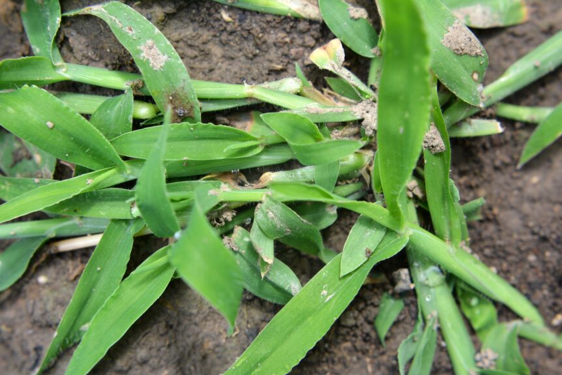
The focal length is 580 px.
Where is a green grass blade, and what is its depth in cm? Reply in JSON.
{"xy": [440, 179], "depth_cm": 18.3}
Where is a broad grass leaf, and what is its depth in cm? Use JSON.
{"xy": [190, 142], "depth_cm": 17.7}
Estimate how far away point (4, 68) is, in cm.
17.7
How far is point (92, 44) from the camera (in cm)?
19.2
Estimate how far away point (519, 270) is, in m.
0.223
